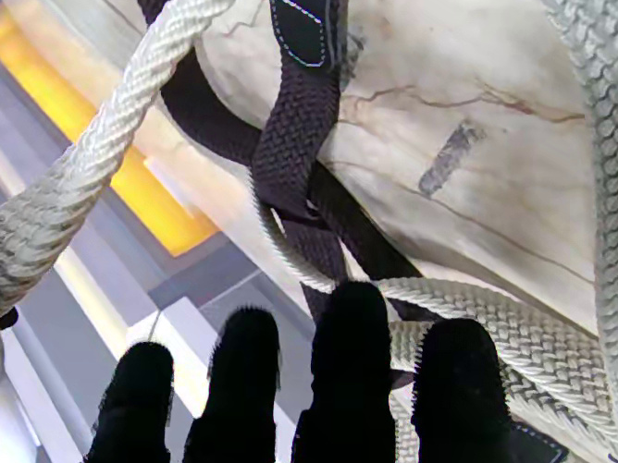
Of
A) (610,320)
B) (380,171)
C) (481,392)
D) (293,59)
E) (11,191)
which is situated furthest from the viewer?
(11,191)

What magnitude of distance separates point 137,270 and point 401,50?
435 millimetres

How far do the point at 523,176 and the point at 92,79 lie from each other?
0.56 m

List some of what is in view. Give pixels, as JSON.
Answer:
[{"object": "raised beige strap", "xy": [58, 204]}]

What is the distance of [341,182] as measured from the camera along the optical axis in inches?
10.95

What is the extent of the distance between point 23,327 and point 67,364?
73 millimetres

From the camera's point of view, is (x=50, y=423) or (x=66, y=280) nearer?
(x=50, y=423)

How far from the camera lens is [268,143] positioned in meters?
0.25

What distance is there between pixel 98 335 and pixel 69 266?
102mm

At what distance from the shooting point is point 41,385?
45.3cm

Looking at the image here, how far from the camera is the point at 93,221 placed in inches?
22.98

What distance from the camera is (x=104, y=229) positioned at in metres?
0.58

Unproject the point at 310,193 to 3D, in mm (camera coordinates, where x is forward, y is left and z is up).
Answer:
(260, 1, 18)

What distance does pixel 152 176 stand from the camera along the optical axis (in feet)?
2.09

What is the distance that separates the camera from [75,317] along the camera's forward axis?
50.3 centimetres

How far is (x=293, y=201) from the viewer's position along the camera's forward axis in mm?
266

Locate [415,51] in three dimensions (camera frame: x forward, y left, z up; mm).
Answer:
(183, -33, 58)

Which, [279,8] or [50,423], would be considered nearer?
[279,8]
